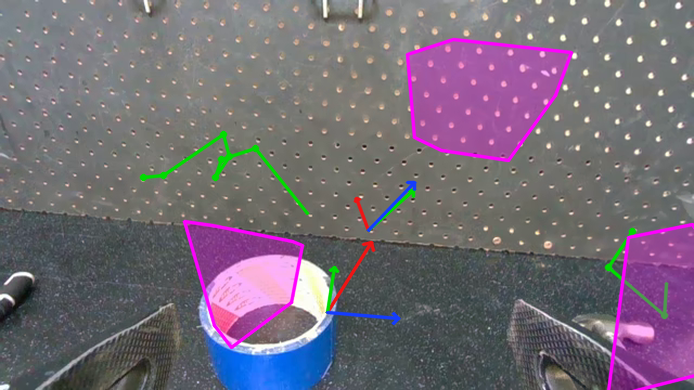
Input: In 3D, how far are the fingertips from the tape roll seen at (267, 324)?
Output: 0.203 m
